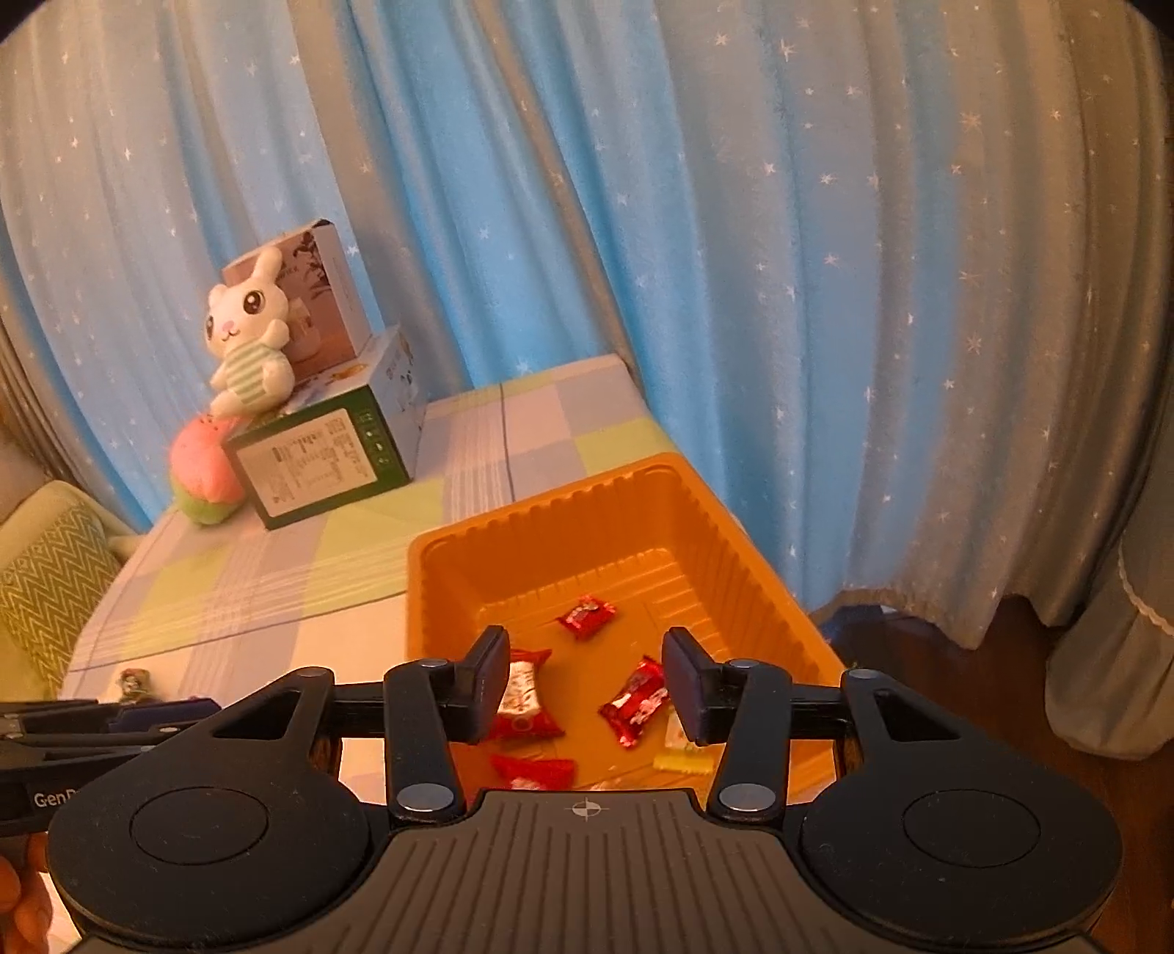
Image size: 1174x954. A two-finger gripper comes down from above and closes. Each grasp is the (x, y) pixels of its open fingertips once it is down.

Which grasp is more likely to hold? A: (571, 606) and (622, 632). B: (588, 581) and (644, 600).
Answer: A

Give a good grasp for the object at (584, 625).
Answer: [[567, 603], [615, 644]]

